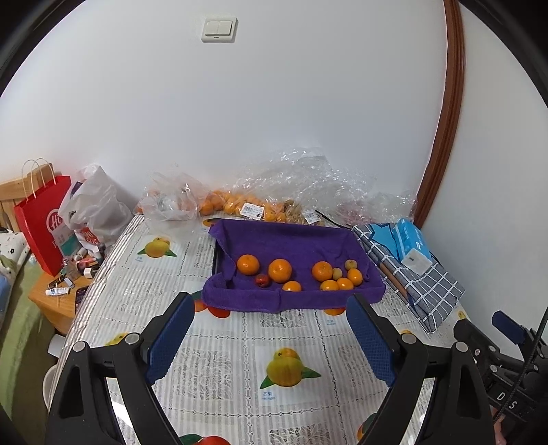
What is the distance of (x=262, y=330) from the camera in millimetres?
303

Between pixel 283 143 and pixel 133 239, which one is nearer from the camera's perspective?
pixel 133 239

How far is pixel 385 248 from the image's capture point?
47.2 centimetres

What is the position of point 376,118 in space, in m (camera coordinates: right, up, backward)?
(0.330, 0.371, -0.521)

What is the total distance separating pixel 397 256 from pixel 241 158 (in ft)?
1.658

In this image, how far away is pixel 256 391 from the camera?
0.723ft

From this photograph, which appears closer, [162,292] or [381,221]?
[162,292]

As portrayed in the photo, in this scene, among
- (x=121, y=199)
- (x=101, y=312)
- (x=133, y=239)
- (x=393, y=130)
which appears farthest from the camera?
(x=121, y=199)

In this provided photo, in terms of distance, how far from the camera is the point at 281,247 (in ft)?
1.559

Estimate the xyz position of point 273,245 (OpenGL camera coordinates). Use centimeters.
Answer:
(0.7, -1.7, -47.6)

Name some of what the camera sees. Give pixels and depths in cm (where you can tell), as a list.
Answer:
- red paper bag (43,223)
- small red fruit (262,281): 36.0 cm
- deep purple towel (291,243): 49.3 cm

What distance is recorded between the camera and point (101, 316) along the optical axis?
0.814 ft

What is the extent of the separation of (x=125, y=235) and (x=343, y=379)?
0.529m

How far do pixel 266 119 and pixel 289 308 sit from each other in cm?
48.0

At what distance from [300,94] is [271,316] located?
552 millimetres

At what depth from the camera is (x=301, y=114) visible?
1.685 ft

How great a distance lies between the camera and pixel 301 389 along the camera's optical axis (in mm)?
229

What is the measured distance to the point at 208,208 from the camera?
533 millimetres
